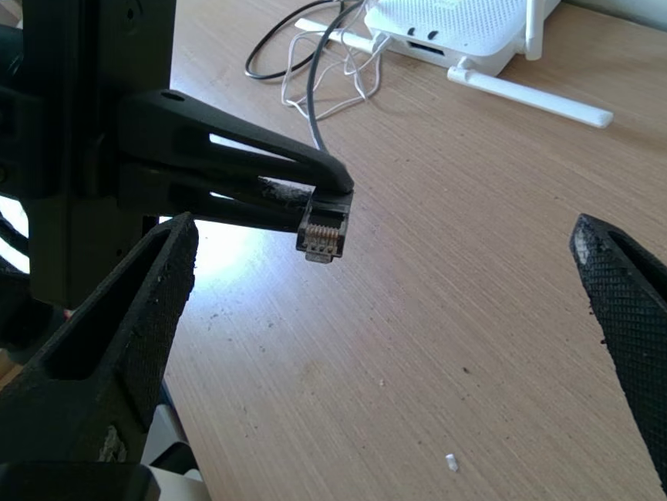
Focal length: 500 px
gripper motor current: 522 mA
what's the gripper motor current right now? 522 mA
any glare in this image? Yes, bright glare on the left of the desk
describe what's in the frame A black gripper is holding a cable with a clear network plug above a wood-grain desk, with a white router at the back and another gripper's black fingers at the sides.
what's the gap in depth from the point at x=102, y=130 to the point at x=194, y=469 30.9 centimetres
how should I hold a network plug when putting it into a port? By the plug body, not the cable
